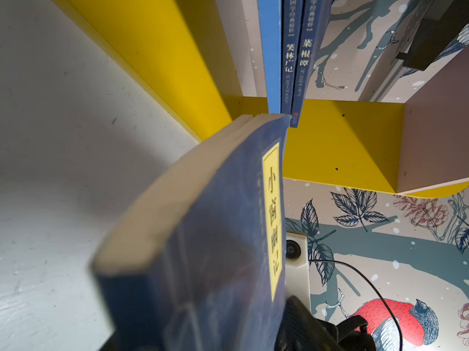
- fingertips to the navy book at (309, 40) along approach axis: 9.2 cm
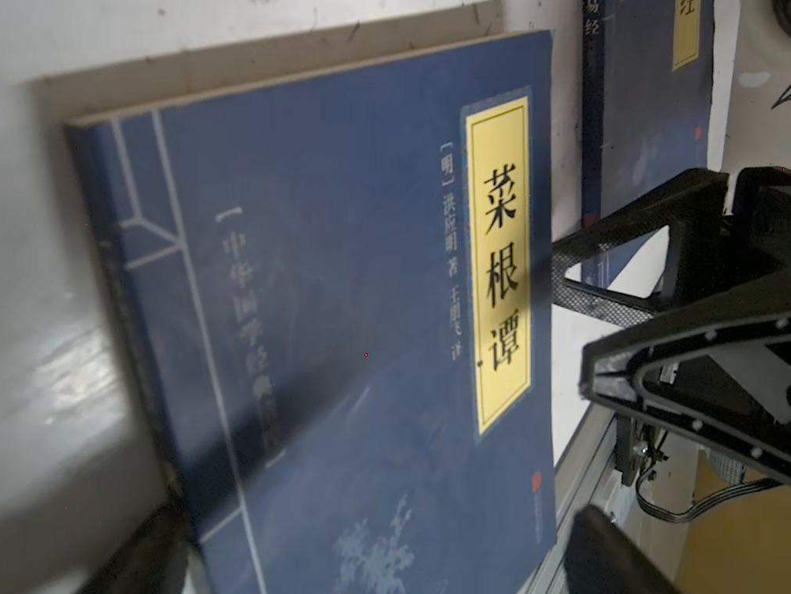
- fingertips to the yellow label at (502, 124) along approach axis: 7.7 cm
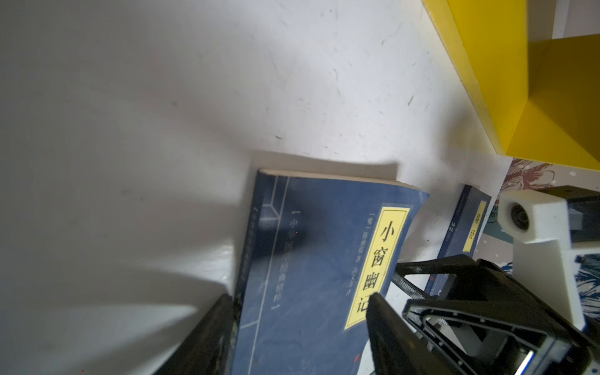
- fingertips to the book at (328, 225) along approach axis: 2.2 cm
